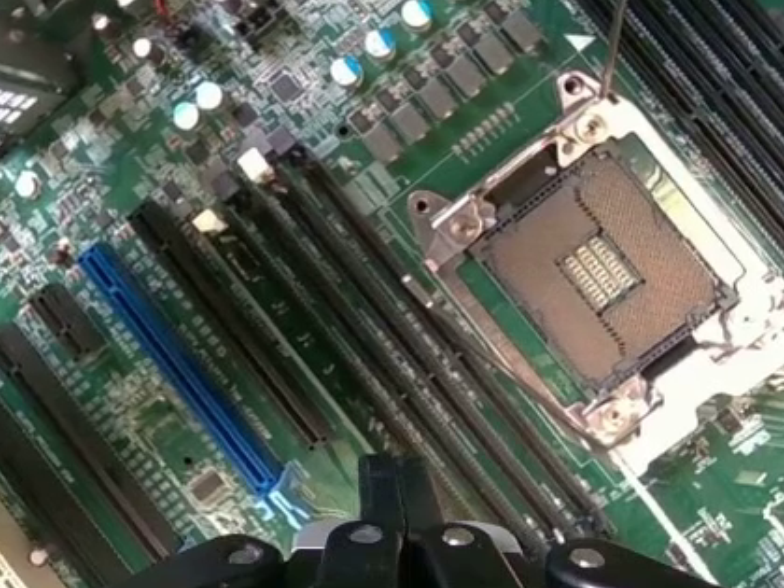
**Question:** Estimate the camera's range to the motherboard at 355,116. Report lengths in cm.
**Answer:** Roughly 22 centimetres.

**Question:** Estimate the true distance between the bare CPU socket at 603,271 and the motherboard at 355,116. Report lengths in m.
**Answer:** That's roughly 0.09 metres.

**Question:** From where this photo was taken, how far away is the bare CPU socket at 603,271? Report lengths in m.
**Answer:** That's 0.22 metres.

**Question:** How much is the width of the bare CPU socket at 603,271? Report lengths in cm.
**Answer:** About 5 centimetres.

